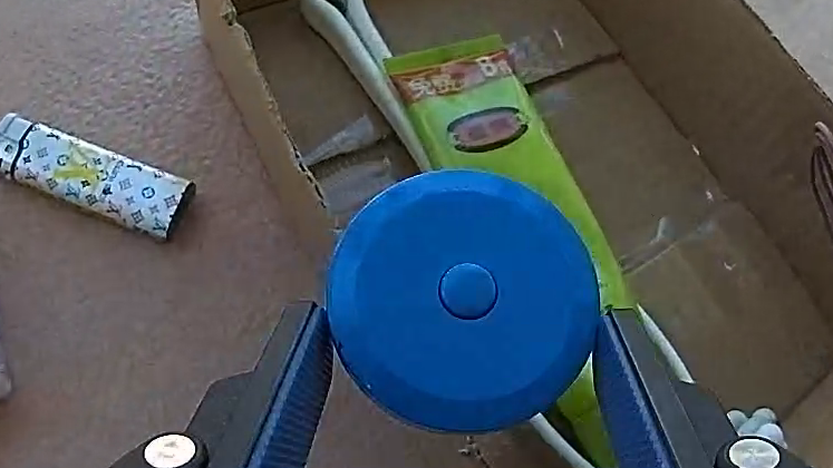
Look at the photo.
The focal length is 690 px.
Width of the round blue disc at pixel (461, 282) greater than 9 centimeters? Answer in JSON.
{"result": false}
Quick one: depth of the round blue disc at pixel (461, 282), in cm? Answer in JSON.
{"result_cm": 11.8}
